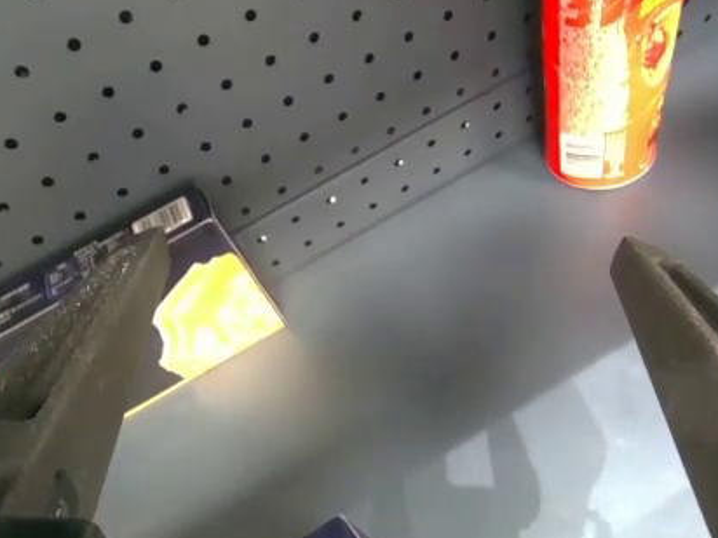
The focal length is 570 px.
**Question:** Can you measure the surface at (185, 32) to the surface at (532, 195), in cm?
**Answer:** 23.3cm

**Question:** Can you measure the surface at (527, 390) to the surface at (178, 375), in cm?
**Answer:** 20.6cm

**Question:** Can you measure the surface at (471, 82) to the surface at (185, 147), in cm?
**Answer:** 17.6cm

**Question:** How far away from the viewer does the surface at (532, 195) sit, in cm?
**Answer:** 37.9cm

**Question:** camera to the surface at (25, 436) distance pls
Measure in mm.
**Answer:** 73mm

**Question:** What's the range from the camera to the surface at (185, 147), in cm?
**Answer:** 30.1cm

